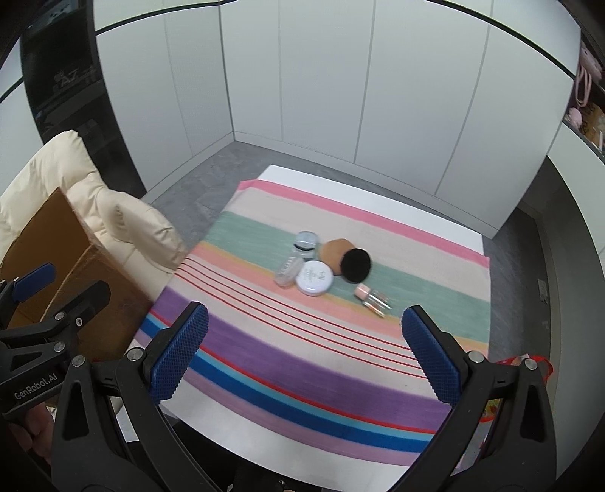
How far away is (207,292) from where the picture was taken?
1.131 ft

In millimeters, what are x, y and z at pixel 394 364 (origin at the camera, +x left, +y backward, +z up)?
(-130, -277, -179)

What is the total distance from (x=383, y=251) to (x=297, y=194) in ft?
0.70

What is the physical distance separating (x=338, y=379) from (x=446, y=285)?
0.25m

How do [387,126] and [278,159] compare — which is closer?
[387,126]

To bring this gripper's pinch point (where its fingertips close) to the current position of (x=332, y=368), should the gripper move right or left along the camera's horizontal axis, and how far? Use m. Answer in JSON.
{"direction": "right", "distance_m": 0.038}

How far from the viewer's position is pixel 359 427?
22.3 centimetres

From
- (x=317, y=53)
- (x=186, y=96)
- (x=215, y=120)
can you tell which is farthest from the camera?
(x=215, y=120)

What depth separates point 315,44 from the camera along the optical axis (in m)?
0.81

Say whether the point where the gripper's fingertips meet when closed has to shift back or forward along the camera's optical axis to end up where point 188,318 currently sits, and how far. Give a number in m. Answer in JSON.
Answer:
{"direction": "back", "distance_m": 0.041}

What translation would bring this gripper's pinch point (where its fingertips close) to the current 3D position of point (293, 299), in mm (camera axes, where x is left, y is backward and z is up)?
(15, -213, -55)

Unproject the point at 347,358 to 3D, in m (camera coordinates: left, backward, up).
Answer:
(-0.060, -0.286, -0.165)

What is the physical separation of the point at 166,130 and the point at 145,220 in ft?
3.24

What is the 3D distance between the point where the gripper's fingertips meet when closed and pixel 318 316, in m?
0.21

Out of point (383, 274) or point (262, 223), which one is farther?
point (262, 223)

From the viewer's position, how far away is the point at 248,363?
28.0cm

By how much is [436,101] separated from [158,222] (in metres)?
1.06

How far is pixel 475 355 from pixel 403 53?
1.06m

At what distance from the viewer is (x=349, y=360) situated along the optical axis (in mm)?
285

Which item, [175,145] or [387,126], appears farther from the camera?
[175,145]

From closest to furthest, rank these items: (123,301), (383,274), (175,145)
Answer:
(123,301), (383,274), (175,145)

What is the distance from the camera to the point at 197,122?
118.8cm

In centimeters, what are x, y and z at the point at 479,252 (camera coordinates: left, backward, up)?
(-38.1, -39.7, -3.0)

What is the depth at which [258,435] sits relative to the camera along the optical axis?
21.5 centimetres

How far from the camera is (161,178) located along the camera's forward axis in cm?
114.9

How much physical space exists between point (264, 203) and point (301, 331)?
0.27 metres

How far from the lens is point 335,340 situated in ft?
1.00
